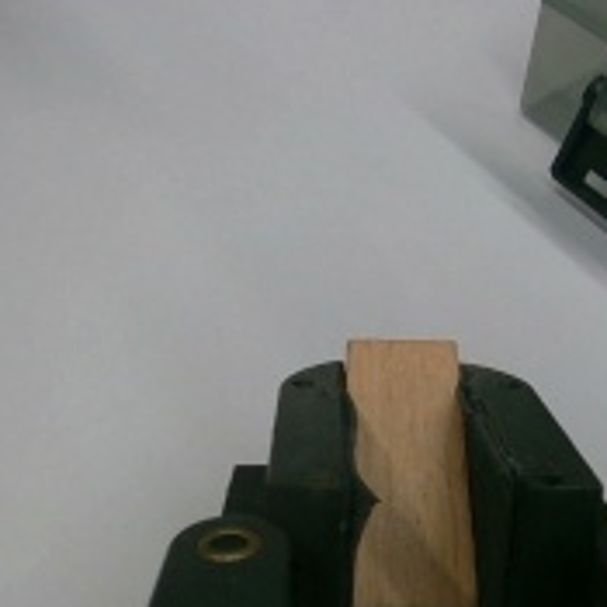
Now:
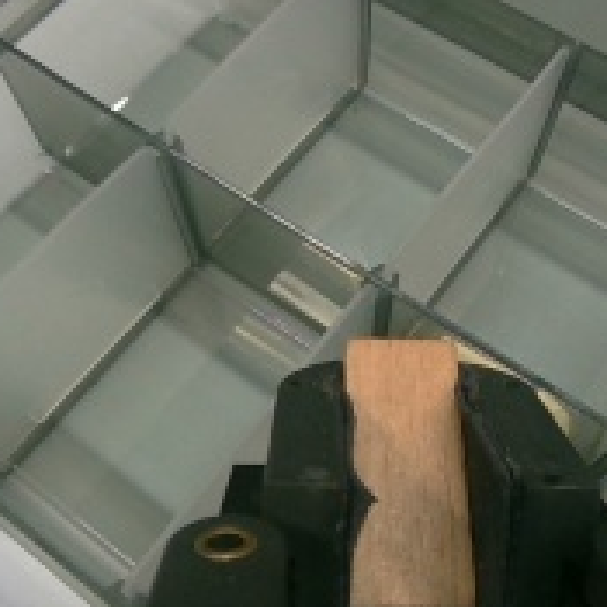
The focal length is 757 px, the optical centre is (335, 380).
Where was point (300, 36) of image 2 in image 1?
out of view
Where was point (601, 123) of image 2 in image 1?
out of view
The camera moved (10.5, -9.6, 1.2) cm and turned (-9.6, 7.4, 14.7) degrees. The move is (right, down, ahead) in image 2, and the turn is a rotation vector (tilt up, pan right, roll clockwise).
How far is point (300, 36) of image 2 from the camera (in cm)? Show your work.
In image 1: out of view, so can't triangulate
Estimated depth ~ 15.4 cm
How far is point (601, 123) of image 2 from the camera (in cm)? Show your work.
In image 1: out of view, so can't triangulate
Estimated depth ~ 15.4 cm
